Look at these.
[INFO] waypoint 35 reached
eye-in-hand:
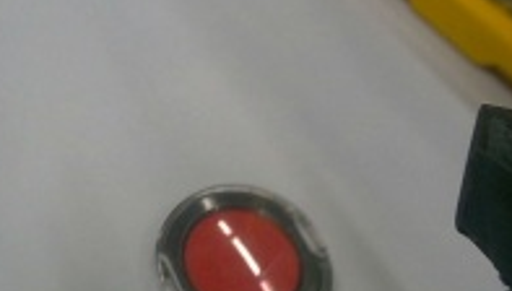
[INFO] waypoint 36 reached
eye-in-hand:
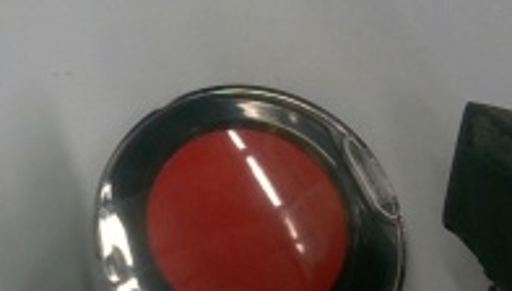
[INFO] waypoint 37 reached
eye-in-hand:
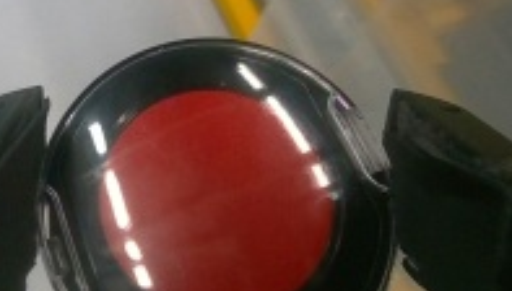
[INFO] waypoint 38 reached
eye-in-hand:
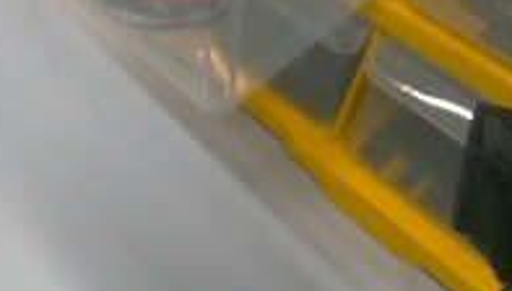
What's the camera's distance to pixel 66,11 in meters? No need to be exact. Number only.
0.35
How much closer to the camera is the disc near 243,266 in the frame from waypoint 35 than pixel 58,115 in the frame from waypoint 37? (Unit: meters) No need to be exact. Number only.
0.11
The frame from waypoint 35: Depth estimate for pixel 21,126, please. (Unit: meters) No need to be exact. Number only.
0.23
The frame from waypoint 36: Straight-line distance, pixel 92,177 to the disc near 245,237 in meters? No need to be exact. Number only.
0.04
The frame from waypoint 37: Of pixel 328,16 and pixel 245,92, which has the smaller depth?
pixel 245,92
